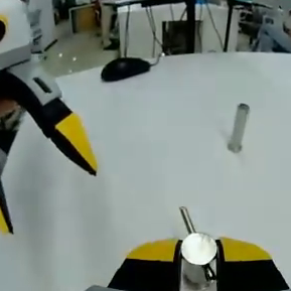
| the short silver metal pin at (198, 250)/pixel (258, 88) closer to camera | short silver metal pin at (198, 250) |
| nearest to cam (pixel (183, 232)|pixel (74, 43)) | pixel (183, 232) |
| distance from camera to pixel (219, 216) (mm) | 187 |
| depth to pixel (237, 219) (mm) | 181 |
